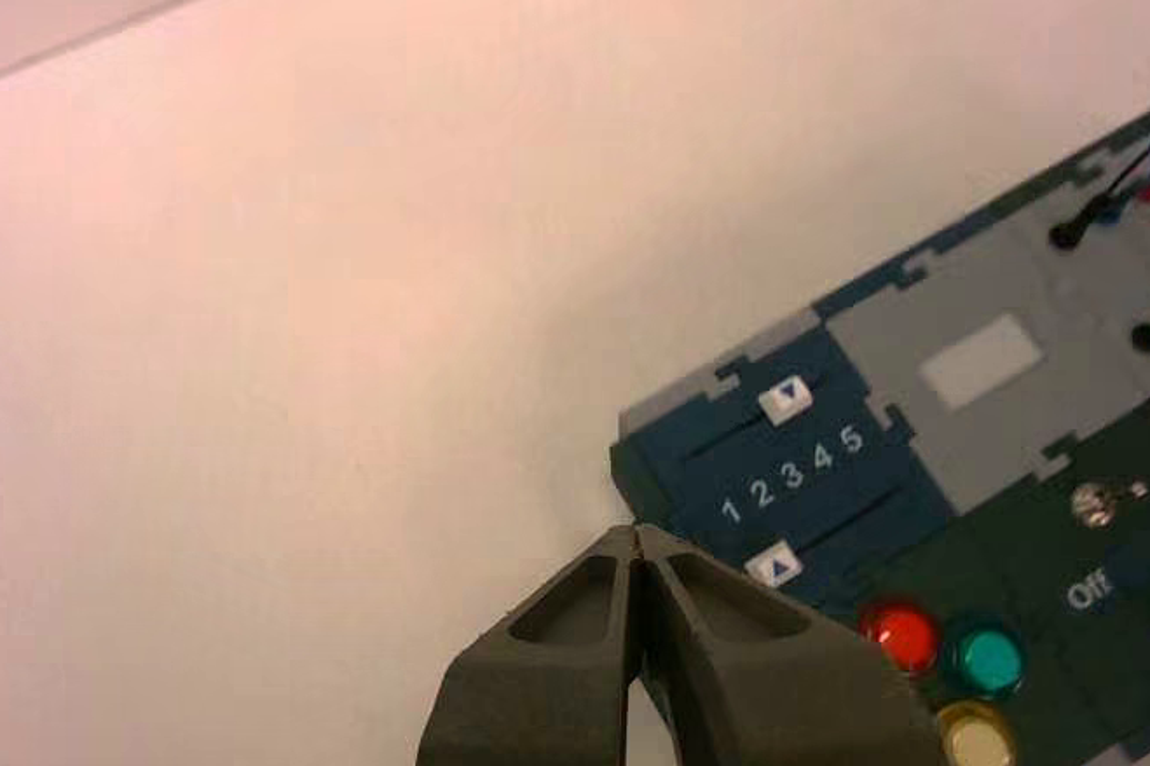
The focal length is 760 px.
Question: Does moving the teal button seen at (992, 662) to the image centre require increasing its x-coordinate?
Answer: no

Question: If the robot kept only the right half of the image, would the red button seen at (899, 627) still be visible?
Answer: yes

